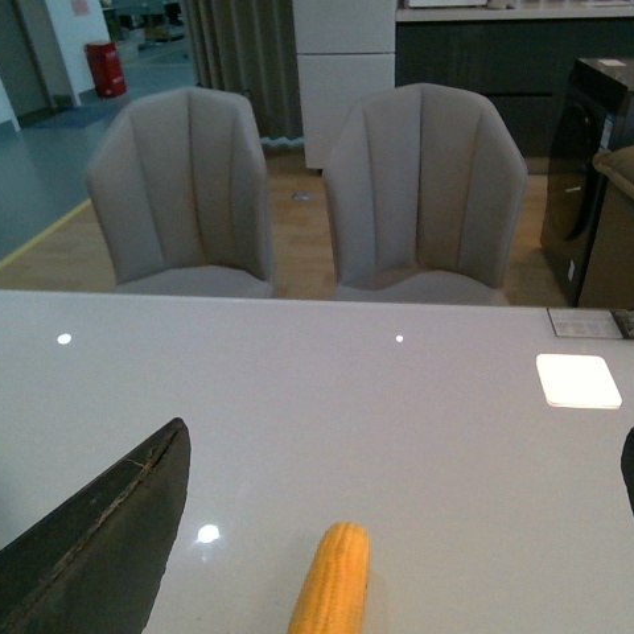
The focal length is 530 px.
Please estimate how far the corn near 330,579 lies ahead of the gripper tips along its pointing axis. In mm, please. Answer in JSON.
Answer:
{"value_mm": 157}
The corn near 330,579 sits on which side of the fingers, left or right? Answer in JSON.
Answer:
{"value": "left"}
